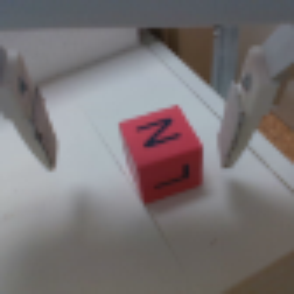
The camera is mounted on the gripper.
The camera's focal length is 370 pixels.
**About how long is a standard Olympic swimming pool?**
A standard Olympic swimming pool is 50 metres long.

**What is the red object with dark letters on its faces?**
It is a cube-shaped block.

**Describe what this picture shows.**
A red lettered cube sits on a white surface between the two fingers of a gripper.

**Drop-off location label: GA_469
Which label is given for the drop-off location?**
The drop-off location label is GA_469.

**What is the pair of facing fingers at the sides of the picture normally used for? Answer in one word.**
Gripping

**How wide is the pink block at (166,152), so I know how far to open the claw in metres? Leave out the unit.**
0.036

